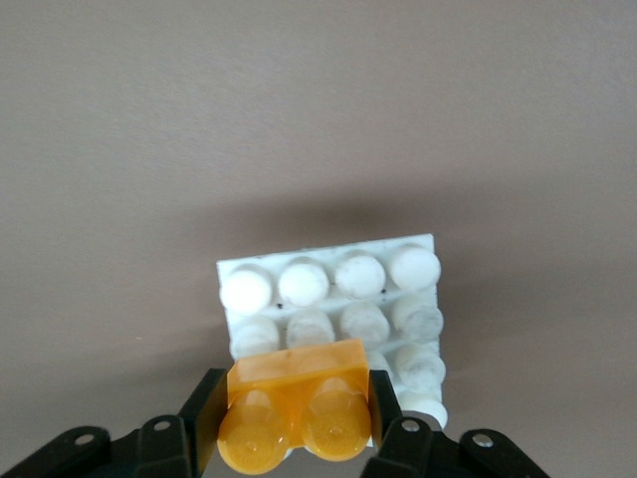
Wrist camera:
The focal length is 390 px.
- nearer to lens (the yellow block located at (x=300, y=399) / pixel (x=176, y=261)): yellow block located at (x=300, y=399)
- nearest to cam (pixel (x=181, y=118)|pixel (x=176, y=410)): pixel (x=181, y=118)
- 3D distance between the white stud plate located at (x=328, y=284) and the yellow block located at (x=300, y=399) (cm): 8.6
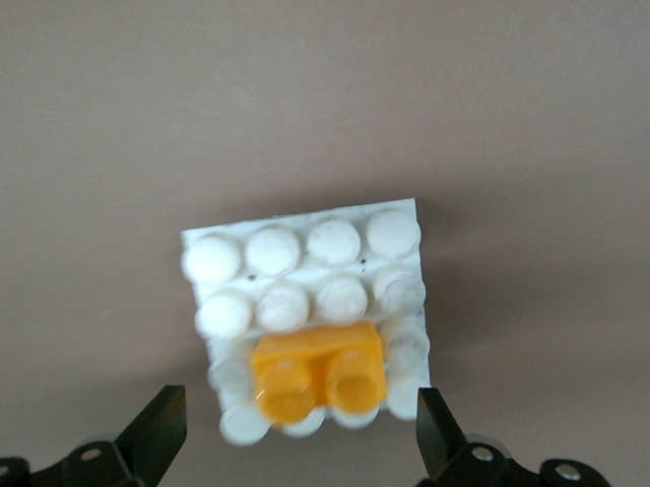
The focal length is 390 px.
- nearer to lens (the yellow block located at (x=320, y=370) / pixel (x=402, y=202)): yellow block located at (x=320, y=370)
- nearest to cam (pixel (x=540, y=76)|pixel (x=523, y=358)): pixel (x=540, y=76)
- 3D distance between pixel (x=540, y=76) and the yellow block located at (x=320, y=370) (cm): 19.3
